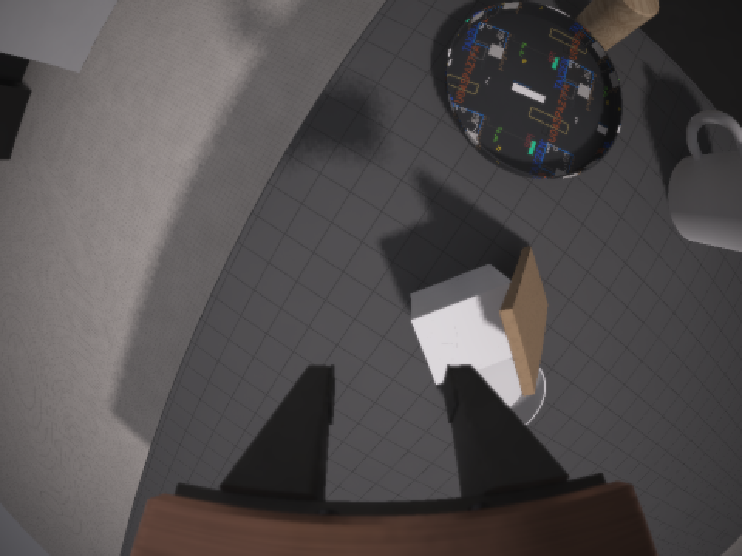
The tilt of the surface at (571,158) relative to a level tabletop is 0°.
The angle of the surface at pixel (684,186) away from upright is 0°.
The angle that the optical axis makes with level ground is 77°.
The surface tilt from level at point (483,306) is 0°.
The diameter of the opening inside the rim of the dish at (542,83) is 13.5cm.
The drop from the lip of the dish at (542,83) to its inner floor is 1.8cm.
